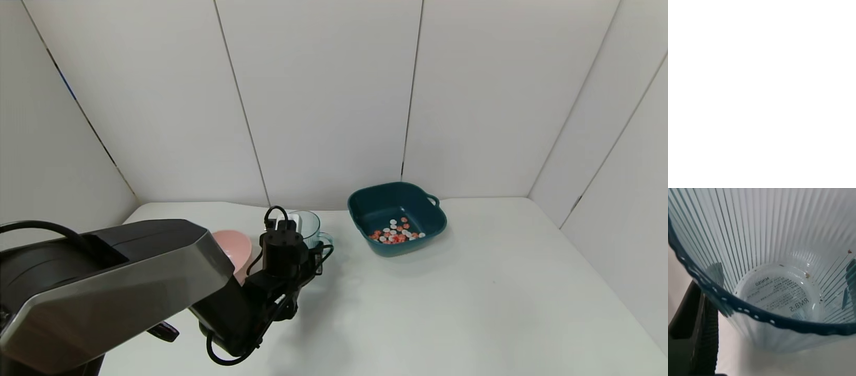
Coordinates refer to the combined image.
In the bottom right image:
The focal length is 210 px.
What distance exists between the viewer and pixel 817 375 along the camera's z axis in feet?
0.483

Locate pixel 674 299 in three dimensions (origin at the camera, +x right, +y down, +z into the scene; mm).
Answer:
(-74, 15, 180)

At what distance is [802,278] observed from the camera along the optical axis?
16.6 cm

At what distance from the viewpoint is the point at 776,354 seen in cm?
15.4

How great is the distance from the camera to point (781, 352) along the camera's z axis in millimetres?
153

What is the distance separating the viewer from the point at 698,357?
7.3 cm

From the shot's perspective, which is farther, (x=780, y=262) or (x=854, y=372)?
(x=780, y=262)

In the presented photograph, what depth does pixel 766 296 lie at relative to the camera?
162mm

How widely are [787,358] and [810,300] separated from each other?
4.6 centimetres

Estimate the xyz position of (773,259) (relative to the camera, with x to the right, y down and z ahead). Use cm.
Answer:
(1.0, -1.8, 17.1)

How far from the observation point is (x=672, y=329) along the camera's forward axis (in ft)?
0.258

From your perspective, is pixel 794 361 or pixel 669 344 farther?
pixel 794 361

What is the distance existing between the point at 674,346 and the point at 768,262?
0.367 feet

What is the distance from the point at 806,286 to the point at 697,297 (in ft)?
0.311

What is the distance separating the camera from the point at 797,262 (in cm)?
16.9

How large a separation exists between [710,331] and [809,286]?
9.8 centimetres

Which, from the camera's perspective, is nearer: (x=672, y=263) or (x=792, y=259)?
(x=792, y=259)
